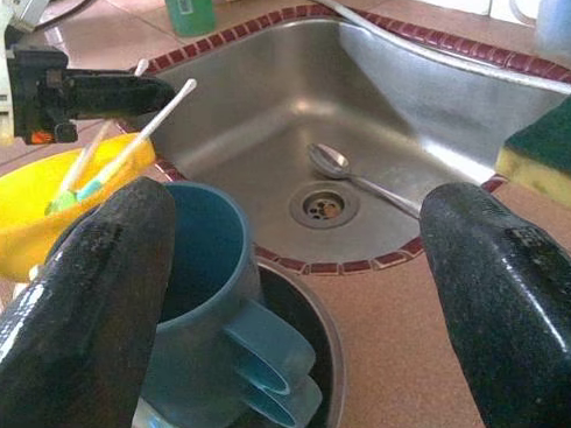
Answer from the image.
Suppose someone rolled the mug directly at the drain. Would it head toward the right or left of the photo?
Right

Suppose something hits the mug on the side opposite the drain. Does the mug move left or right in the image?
Right

